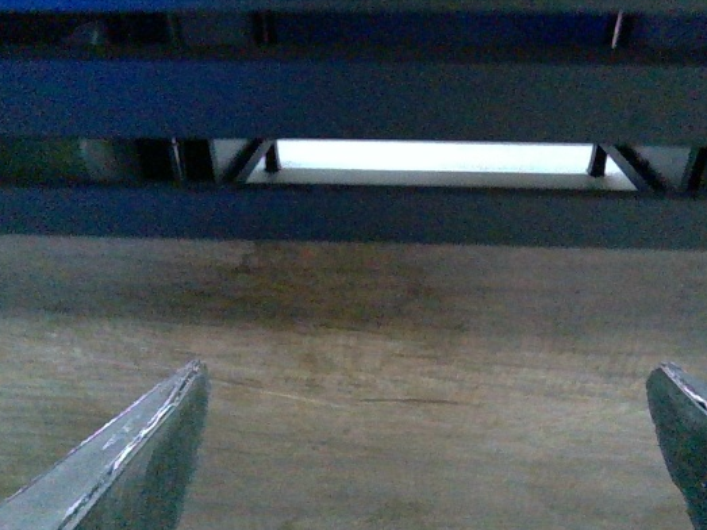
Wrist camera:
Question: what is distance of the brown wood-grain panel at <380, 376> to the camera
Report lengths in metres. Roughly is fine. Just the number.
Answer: 0.26

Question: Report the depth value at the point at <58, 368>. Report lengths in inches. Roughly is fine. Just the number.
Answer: 11

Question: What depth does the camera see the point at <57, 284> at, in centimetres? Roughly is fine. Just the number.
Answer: 25

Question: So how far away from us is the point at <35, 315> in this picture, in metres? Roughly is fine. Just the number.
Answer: 0.26

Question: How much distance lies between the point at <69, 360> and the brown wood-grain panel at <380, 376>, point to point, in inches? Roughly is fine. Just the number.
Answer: 6

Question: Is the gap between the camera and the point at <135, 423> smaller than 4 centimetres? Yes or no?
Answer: No.

